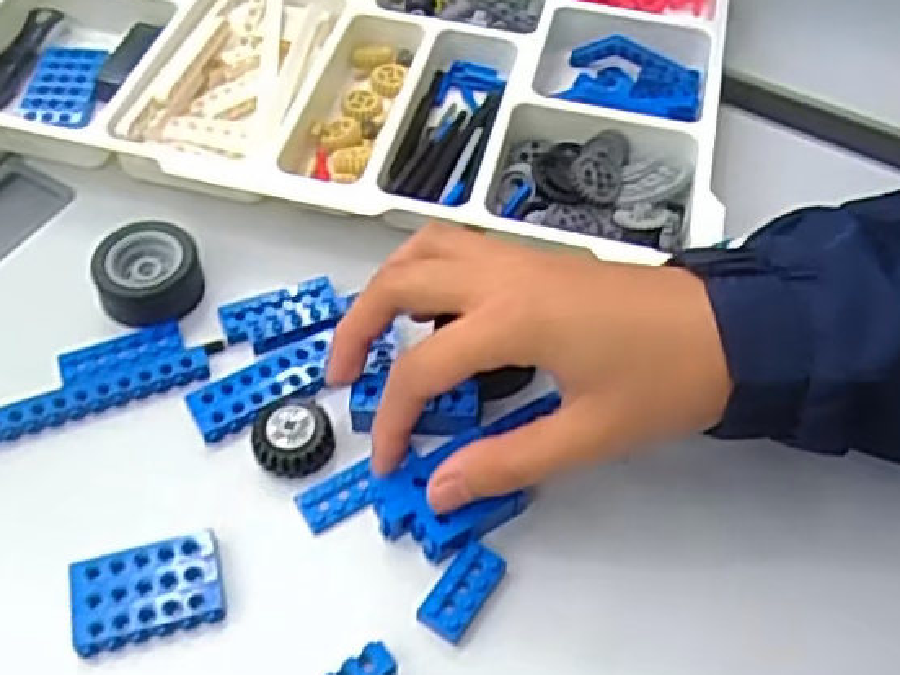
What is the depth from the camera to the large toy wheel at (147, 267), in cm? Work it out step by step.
Edge pixels: (89, 272), (204, 272)
True size parallel to the image plane ≈ 4.8 cm
Size in the image = 204 - 89 = 115 px
Focal length ≈ 1010 px
Distance = focal length * true size / size in the image = 1010 * 4.8 / 115 = 42.2 cm
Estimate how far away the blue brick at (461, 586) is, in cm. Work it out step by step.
Edge pixels: (492, 548), (433, 633)
True size parallel to the image plane ≈ 3.5 cm
Size in the image = sqrt((492 - 433)^2 + (633 - 548)^2) = 103 px
Distance = focal length * true size / size in the image = 1010 * 3.5 / 103 = 34.3 cm
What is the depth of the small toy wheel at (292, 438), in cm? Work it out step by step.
Edge pixels: (249, 438), (335, 438)
True size parallel to the image plane ≈ 3.2 cm
Size in the image = 335 - 249 = 86 px
Distance = focal length * true size / size in the image = 1010 * 3.2 / 86 = 37.6 cm
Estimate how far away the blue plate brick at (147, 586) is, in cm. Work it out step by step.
Edge pixels: (70, 614), (224, 575)
True size parallel to the image plane ≈ 5.3 cm
Size in the image = sqrt((224 - 70)^2 + (614 - 575)^2) = 159 px
Distance = focal length * true size / size in the image = 1010 * 5.3 / 159 = 33.7 cm
